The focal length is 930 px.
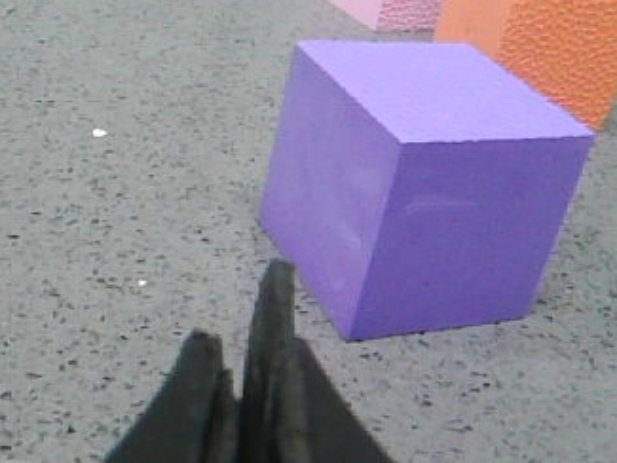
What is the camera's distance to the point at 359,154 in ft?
0.758

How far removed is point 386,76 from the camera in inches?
9.82

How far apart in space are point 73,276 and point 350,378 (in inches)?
3.03

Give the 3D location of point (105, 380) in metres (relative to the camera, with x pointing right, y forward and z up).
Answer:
(-0.047, 0.213, -0.034)

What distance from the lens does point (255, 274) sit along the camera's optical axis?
26.2cm

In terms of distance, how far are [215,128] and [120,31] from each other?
9.4 centimetres

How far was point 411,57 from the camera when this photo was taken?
265mm

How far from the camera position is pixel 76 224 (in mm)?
264

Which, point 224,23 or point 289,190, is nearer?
point 289,190

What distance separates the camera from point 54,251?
251 mm

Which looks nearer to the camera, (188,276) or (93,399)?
(93,399)

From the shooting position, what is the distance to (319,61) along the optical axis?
9.81 inches

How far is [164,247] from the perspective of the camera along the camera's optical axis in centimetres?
26.3

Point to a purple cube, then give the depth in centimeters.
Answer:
(416, 185), 22.4 centimeters

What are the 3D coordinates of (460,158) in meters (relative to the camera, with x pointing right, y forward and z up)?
(0.036, 0.225, 0.018)

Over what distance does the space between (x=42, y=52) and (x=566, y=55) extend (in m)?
0.211

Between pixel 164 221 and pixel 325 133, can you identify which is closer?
pixel 325 133

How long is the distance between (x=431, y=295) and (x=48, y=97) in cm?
16.4
